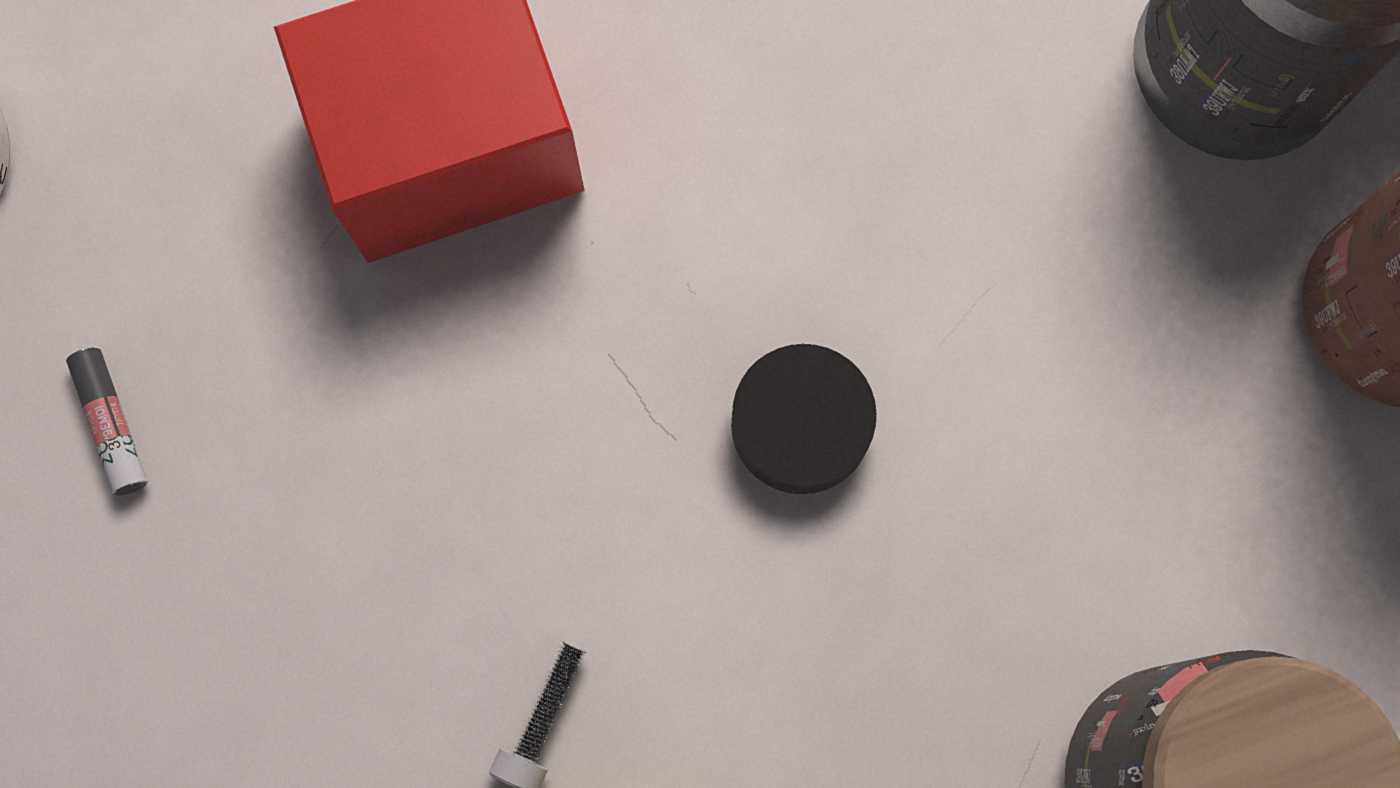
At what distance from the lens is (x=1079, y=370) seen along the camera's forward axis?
53.7 cm

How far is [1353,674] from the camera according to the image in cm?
51.8

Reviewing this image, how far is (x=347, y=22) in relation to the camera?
50.0 cm

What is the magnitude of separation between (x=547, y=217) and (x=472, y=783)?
17.1 cm

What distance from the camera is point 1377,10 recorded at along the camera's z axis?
0.447 meters

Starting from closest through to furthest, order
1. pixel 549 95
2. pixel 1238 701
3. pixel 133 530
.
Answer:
pixel 1238 701 → pixel 549 95 → pixel 133 530

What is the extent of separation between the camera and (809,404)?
0.517 m

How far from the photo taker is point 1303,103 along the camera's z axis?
1.648 ft

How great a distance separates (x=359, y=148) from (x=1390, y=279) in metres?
0.280

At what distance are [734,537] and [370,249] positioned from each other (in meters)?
0.138

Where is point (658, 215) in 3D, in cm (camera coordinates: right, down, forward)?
(-1.3, -5.5, 54.7)

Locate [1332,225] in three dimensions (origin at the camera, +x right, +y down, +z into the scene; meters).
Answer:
(0.194, -0.052, 0.546)

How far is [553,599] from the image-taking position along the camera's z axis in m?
0.523

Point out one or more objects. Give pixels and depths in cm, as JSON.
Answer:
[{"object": "block", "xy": [429, 116], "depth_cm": 49.4}, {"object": "cap", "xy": [803, 418], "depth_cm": 51.6}]

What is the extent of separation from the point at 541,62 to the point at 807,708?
200 mm

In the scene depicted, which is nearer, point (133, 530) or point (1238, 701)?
point (1238, 701)

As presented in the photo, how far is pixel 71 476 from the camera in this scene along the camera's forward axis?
1.740 feet

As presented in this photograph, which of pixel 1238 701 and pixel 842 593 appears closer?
pixel 1238 701
